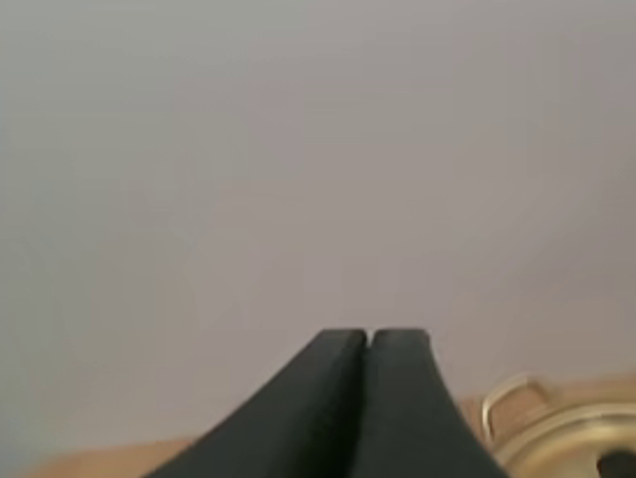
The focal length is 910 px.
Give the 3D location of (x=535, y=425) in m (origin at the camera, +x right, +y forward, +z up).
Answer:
(0.128, 0.534, -0.110)

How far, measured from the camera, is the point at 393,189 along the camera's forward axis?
2.014 feet

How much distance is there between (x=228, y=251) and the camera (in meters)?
0.65

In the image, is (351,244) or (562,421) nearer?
(562,421)

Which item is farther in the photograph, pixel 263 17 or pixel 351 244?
pixel 351 244

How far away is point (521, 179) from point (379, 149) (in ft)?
0.32

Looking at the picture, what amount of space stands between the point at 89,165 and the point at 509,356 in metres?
0.33

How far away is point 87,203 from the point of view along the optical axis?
0.64m

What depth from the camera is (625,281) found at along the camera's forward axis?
63.2 cm

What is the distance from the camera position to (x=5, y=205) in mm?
647

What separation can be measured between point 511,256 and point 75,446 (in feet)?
1.21

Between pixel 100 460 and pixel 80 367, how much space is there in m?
0.08

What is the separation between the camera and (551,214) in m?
0.61

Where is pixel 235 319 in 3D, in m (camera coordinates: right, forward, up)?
(-0.057, 0.679, -0.056)

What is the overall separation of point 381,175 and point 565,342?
0.19m

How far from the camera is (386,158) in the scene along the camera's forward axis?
60.3cm

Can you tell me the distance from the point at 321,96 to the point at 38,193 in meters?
0.20

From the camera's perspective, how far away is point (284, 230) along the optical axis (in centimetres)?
63.8

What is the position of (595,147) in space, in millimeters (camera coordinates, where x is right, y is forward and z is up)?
(185, 584, 60)

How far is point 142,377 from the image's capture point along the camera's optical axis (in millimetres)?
711
